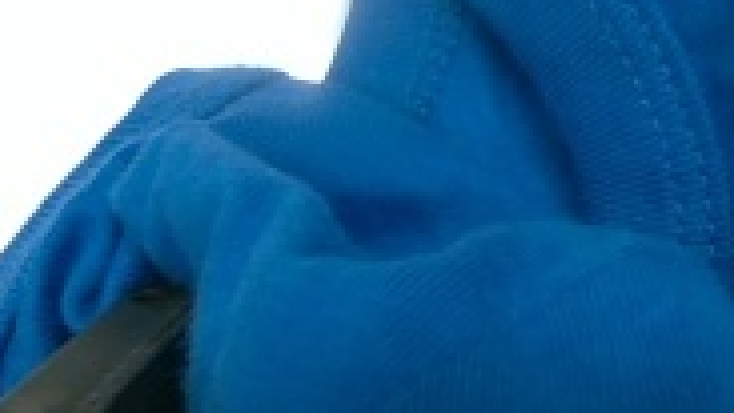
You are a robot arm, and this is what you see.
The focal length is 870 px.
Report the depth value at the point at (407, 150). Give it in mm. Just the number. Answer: 87
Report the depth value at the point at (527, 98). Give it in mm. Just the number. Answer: 87
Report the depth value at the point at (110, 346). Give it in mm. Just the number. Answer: 81
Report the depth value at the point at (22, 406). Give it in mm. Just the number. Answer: 72
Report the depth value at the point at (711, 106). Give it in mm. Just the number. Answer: 82
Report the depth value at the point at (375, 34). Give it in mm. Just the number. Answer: 93
